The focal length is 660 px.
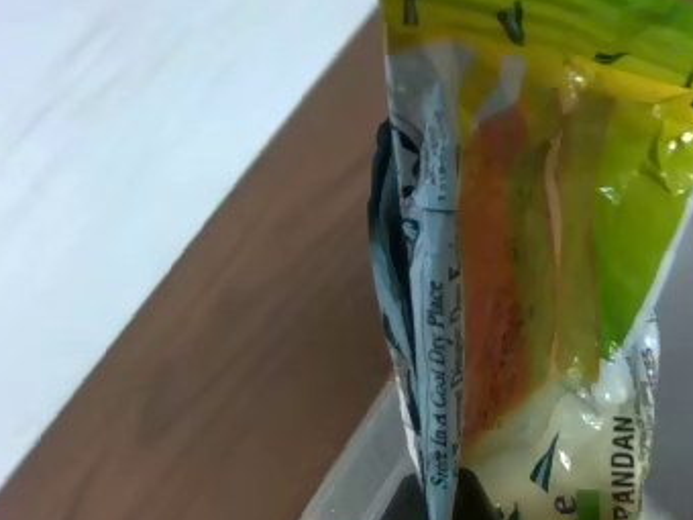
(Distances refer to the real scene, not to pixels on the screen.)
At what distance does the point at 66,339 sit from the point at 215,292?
0.363 ft

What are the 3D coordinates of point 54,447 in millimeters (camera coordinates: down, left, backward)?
(138, 212, -506)

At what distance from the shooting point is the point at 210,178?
1.751ft

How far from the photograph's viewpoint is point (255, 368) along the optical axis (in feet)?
1.47

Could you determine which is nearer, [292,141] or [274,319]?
[274,319]

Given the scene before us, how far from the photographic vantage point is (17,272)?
46.4 centimetres

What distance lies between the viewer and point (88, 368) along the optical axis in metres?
0.52

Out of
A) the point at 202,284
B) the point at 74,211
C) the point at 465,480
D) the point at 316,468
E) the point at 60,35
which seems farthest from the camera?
the point at 202,284

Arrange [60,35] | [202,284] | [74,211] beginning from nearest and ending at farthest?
[60,35]
[74,211]
[202,284]

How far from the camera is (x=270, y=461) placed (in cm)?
40.4

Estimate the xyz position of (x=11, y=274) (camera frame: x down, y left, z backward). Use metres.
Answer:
(0.010, 0.218, -0.462)

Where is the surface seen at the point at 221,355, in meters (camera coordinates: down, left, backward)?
(0.067, 0.085, -0.469)

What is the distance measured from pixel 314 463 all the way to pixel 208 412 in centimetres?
9.6

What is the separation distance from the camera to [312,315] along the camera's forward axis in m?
0.45

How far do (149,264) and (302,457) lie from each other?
21.3 cm

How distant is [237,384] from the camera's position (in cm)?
44.9

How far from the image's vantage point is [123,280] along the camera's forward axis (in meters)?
0.52

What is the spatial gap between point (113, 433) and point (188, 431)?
0.07m

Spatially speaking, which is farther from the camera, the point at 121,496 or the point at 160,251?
the point at 160,251

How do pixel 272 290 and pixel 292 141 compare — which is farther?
pixel 292 141

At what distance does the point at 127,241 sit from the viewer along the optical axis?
508mm

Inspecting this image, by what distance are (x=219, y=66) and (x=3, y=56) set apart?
0.14m

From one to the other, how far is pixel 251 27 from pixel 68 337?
0.866 feet
